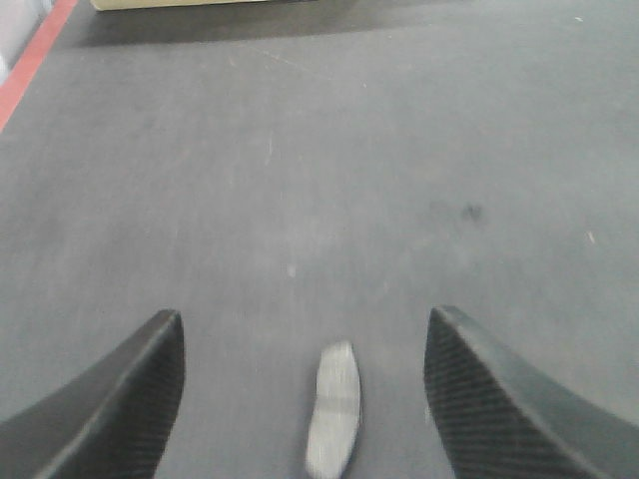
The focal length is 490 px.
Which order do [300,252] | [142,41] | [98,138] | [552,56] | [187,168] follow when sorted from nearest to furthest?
[300,252]
[187,168]
[98,138]
[552,56]
[142,41]

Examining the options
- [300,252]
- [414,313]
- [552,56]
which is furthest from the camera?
[552,56]

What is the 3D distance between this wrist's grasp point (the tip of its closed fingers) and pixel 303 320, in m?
0.305

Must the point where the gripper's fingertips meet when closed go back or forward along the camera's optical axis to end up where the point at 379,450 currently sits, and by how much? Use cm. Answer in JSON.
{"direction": "forward", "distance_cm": 22.7}

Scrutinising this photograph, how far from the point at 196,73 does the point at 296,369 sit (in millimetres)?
472

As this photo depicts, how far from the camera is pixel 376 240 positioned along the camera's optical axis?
473mm

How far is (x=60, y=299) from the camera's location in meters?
0.451

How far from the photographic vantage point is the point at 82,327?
1.409 ft

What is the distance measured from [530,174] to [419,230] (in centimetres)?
14.3

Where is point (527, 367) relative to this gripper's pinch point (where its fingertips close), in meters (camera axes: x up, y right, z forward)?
(0.003, 0.039, -0.031)

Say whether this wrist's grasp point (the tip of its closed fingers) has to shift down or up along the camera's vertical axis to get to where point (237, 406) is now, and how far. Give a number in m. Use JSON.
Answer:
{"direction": "down", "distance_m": 0.112}

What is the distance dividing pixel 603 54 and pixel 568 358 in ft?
1.551

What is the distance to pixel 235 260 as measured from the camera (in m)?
0.468

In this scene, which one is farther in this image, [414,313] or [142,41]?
[142,41]

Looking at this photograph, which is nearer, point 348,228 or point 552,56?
point 348,228

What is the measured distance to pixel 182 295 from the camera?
0.445 metres

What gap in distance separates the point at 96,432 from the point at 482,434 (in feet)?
0.214

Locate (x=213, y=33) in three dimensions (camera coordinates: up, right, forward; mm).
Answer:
(288, -146, 772)

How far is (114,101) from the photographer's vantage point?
66.5 centimetres

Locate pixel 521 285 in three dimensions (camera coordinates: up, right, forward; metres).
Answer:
(-0.058, 0.185, 0.428)

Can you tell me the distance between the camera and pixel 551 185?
1.663ft

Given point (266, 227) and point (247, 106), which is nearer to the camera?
point (266, 227)

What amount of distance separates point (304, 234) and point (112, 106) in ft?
1.144

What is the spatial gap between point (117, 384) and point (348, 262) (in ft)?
1.250

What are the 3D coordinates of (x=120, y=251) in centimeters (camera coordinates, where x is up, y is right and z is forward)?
(-3.3, -18.2, 48.5)

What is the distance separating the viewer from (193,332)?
0.419m

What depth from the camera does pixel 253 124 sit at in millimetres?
612
